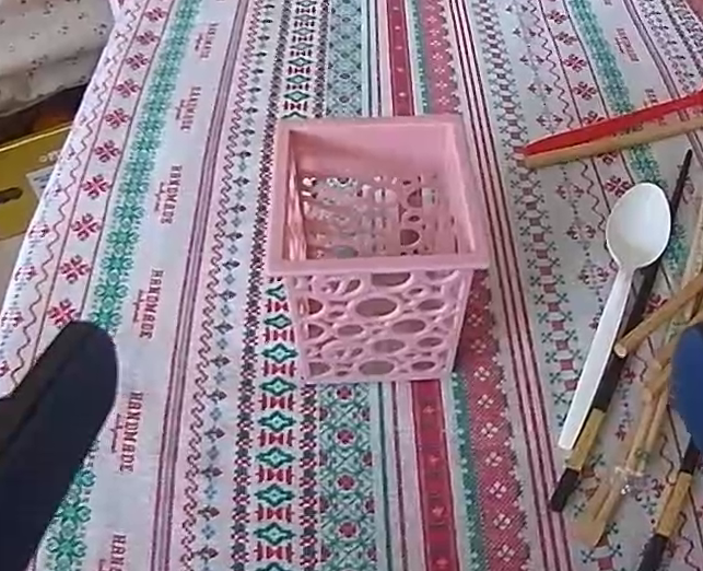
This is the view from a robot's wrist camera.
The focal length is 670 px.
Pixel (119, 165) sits 39 centimetres from the camera.
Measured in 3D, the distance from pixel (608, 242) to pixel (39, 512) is 32 centimetres.
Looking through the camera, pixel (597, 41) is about 45 centimetres away.
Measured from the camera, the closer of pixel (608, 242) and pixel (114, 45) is pixel (608, 242).
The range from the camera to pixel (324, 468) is 29 centimetres.
